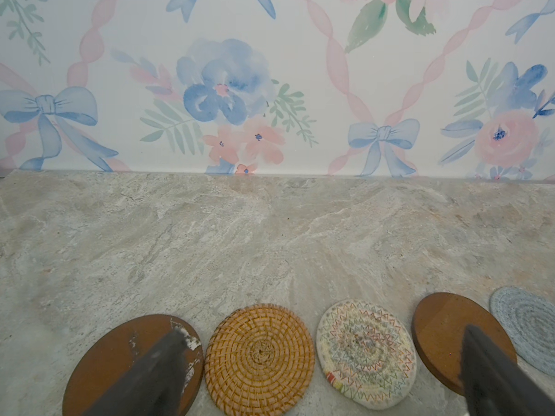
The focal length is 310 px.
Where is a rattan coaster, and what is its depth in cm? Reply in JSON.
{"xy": [261, 361], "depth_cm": 30.5}
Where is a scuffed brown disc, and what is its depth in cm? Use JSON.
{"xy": [446, 313], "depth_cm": 36.5}
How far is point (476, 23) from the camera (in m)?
0.530
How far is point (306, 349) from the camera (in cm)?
31.9
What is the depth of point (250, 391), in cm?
28.2
